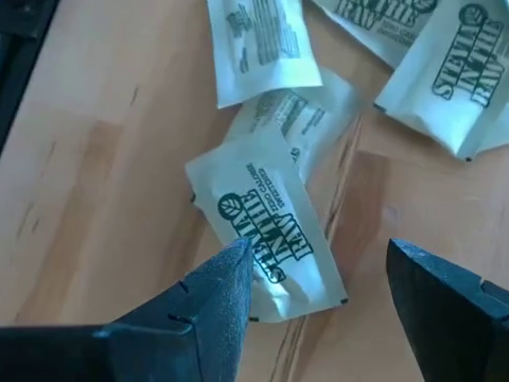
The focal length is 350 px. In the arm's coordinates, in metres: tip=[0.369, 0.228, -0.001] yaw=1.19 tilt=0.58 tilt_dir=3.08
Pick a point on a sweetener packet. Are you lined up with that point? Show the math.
Sweetener packet: pixel (454, 80)
Spot straight below the gripper: (325, 251)
Gap right in the image ≈ 0.043 m
Gap up in the image ≈ 0.053 m
Image right, in the arm's axes = (cos(yaw), sin(yaw)) = (cos(1.19), sin(1.19)) = (0.372, 0.928)
Image up, in the arm's axes = (-sin(yaw), cos(yaw)) = (-0.928, 0.372)
Move = gap right · image right + gap up · image up = 0.043 · (0.372, 0.928) + 0.053 · (-0.928, 0.372) = (-0.033, 0.060) m
Goal = tip + move = (0.369, 0.228) + (-0.033, 0.060) = (0.336, 0.288) m
Length of the move = √((-0.033)² + 0.060²) = 0.068 m
Lined up (within 0.02 m)? 0.068 ≥ 0.02, so no
